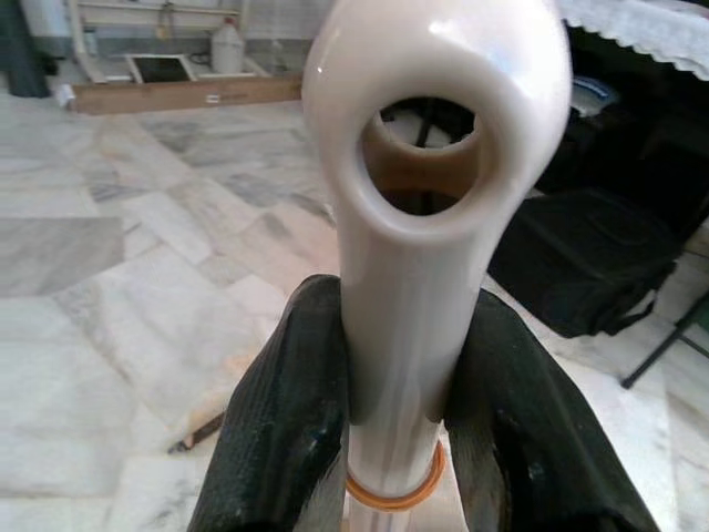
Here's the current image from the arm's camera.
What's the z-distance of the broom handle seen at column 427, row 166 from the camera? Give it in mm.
66
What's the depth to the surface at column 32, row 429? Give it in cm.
81.0
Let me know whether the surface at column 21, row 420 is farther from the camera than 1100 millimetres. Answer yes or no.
no
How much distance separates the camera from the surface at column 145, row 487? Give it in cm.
77.9
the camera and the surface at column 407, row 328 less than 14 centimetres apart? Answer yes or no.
yes
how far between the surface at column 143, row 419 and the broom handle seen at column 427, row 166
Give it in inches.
37.2
